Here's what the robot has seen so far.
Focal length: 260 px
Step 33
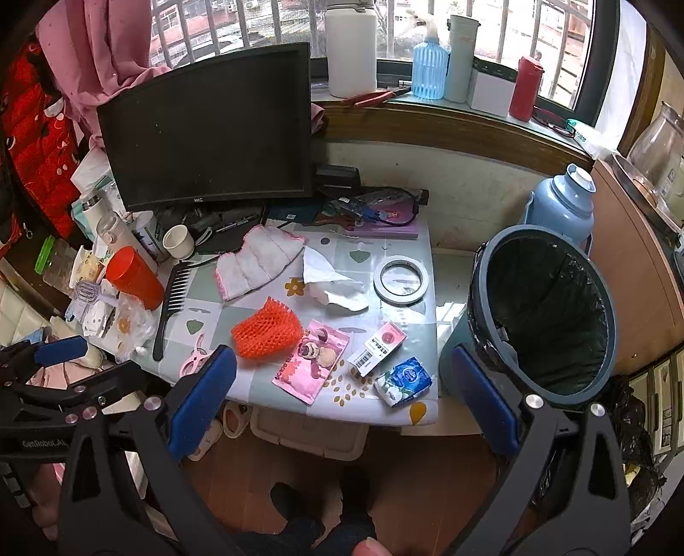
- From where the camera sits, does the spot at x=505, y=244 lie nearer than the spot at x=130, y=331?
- Yep
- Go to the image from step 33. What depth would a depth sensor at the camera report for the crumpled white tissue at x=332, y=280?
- Roughly 45.0 cm from the viewpoint.
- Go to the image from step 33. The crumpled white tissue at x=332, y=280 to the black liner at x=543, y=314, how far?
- About 41.6 cm apart.
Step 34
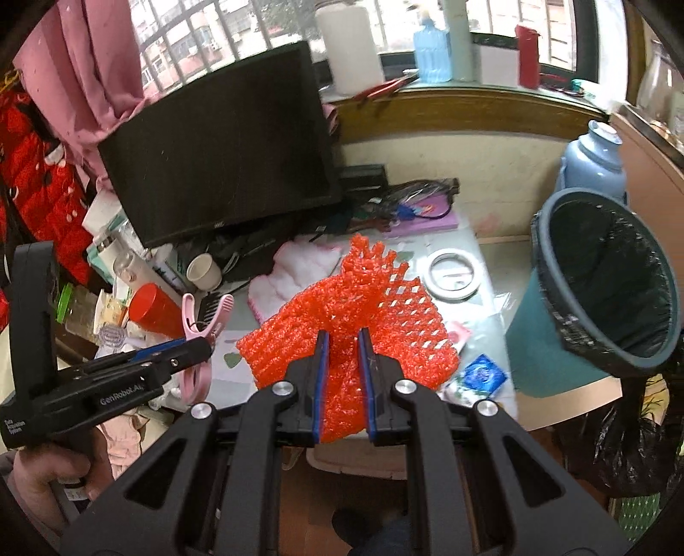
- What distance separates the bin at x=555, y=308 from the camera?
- I'd say 19.3 cm.
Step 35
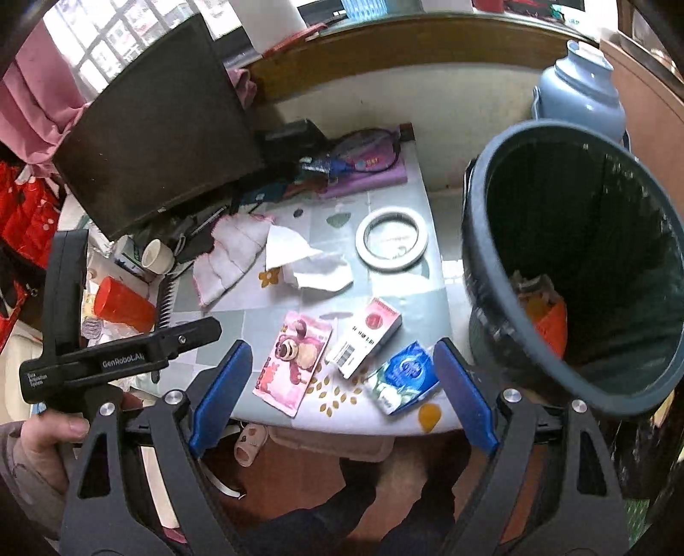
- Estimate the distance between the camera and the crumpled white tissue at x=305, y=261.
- About 35.7 cm from the camera.
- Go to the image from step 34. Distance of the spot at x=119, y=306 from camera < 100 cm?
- Yep
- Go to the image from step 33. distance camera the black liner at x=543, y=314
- It's roughly 39.8 cm from the lens.
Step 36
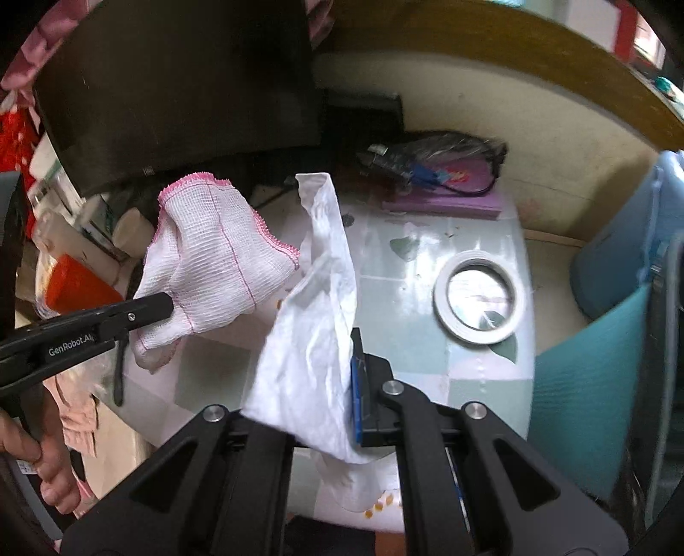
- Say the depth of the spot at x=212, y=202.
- It's roughly 16.9 cm from the lens.
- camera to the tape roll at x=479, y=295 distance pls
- About 25.3 cm.
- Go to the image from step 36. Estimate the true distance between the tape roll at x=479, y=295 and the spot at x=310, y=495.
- Somewhere around 26.9 cm.
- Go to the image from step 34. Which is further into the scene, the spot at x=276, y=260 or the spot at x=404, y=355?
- That's the spot at x=276, y=260.
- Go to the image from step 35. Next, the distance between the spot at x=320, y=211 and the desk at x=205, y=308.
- Looks like 27.1 cm.
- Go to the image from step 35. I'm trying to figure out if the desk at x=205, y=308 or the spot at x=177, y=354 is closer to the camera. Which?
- The spot at x=177, y=354, by the look of it.
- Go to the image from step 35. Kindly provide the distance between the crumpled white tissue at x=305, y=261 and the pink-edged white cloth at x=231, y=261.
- It comes to 16.3 cm.
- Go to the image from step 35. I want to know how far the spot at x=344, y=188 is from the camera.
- Somewhere near 43.0 cm.
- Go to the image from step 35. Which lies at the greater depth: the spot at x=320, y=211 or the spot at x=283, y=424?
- That's the spot at x=320, y=211.
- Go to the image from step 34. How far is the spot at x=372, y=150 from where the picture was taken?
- The depth is 50.6 cm.
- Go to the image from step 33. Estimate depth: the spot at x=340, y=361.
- 41.1 cm.
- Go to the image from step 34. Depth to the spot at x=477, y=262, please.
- About 41.5 cm.
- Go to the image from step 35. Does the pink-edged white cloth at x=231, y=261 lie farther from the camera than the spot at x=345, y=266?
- Yep
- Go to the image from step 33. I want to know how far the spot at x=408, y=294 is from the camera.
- It's about 46.1 cm away.
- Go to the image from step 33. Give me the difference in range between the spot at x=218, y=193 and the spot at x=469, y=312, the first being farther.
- The spot at x=218, y=193 is 20.9 cm farther back.
